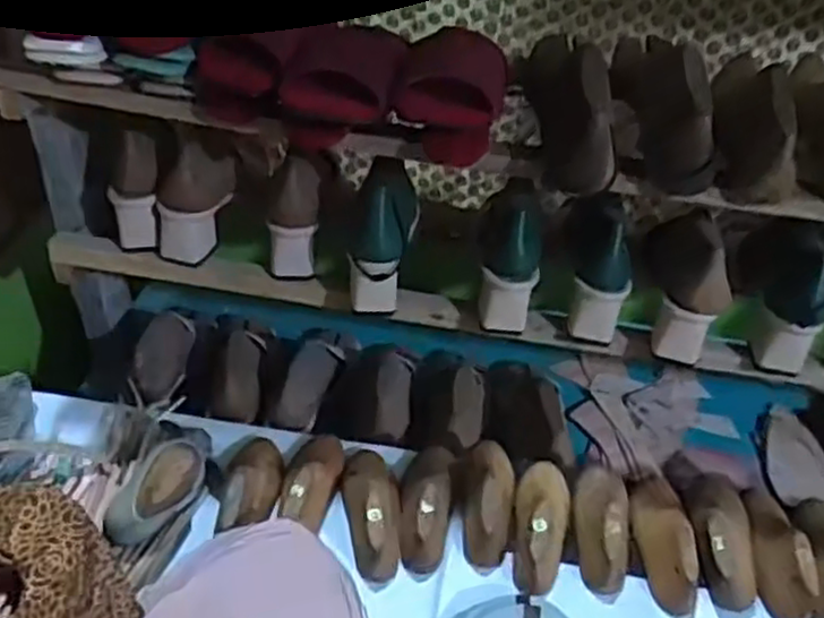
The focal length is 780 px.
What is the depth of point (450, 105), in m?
0.683
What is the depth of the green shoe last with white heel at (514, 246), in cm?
77.5
